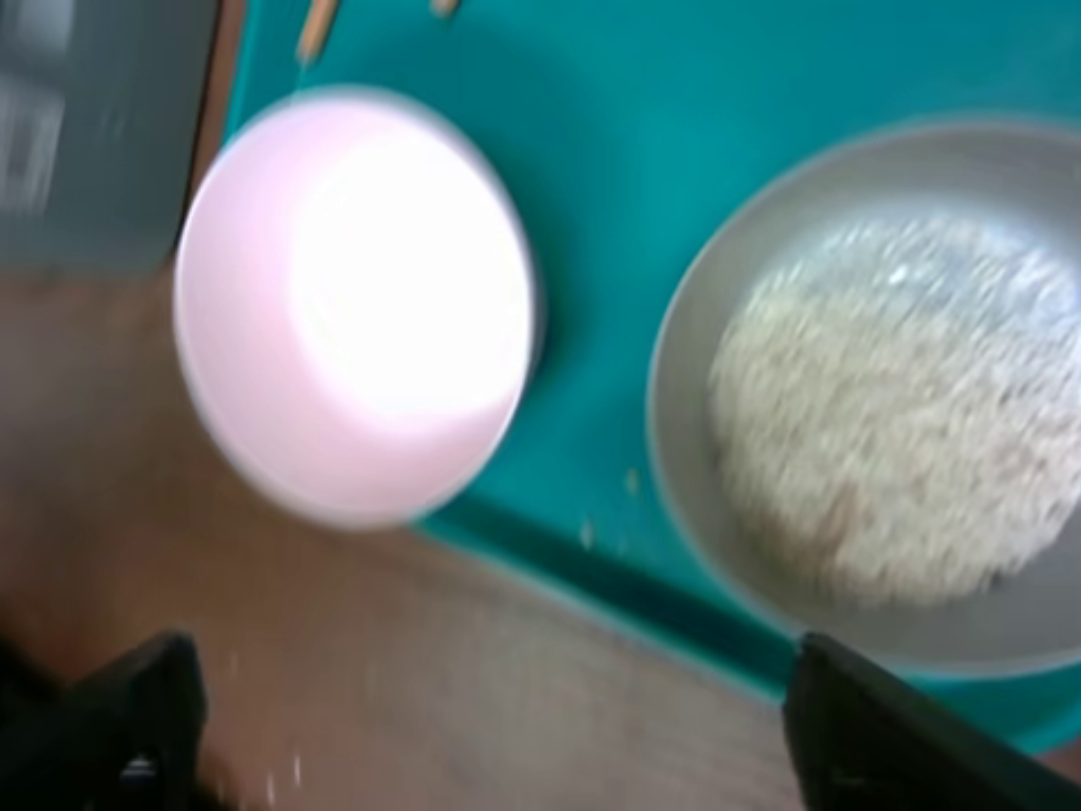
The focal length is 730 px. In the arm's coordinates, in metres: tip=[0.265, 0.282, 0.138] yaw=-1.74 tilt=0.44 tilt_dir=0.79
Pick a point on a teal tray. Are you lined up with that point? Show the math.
Teal tray: at (640, 104)
Going straight down, the gripper lands at: (661, 435)
Error right in the image ≈ -0.010 m
Error up in the image ≈ 0.099 m
Image right, in the arm's axes = (cos(yaw), sin(yaw)) = (cos(-1.74), sin(-1.74)) = (-0.168, -0.986)
Image up, in the arm's axes = (-sin(yaw), cos(yaw)) = (0.986, -0.168)
Move = error right × image right + error up × image up = -0.010 × (-0.168, -0.986) + 0.099 × (0.986, -0.168) = (0.099, -0.007) m
Target = tip + move = (0.265, 0.282) + (0.099, -0.007) = (0.364, 0.275) m
Length of the move = √(0.099² + (-0.007)²) = 0.099 m
Lined up (within 0.02 m)? 0.099 ≥ 0.02, so no
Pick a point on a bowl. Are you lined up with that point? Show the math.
Bowl: at (1046, 181)
Going straight down, the gripper lands at: (661, 435)
Error right in the image ≈ 0.083 m
Error up in the image ≈ 0.070 m
Image right, in the arm's axes = (cos(yaw), sin(yaw)) = (cos(-1.74), sin(-1.74)) = (-0.168, -0.986)
Image up, in the arm's axes = (-sin(yaw), cos(yaw)) = (0.986, -0.168)
Move = error right × image right + error up × image up = 0.083 × (-0.168, -0.986) + 0.070 × (0.986, -0.168) = (0.055, -0.094) m
Target = tip + move = (0.265, 0.282) + (0.055, -0.094) = (0.320, 0.188) m
Length of the move = √(0.055² + (-0.094)²) = 0.109 m
Lined up (within 0.02 m)? 0.109 ≥ 0.02, so no
